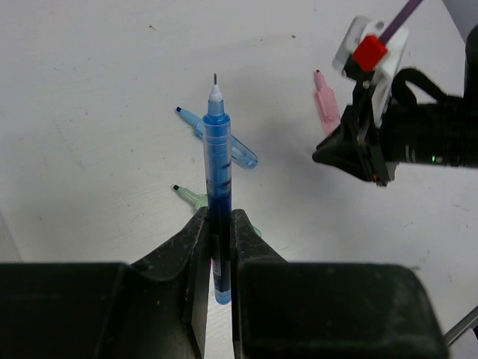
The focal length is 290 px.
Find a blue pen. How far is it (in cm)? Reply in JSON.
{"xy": [218, 157], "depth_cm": 10.6}
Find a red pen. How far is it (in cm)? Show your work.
Pixel: (326, 100)
Endpoints: (316, 104), (334, 98)
Apparent span = sqrt((334 - 316)^2 + (104 - 98)^2) = 19 px
Physical span ≈ 2.7 cm
Distance = focal length * physical span / apparent span = 290 * 2.7 / 19 = 41.2 cm
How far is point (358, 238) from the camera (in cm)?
39.7
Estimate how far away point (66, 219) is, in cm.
29.2
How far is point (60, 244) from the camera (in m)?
0.286
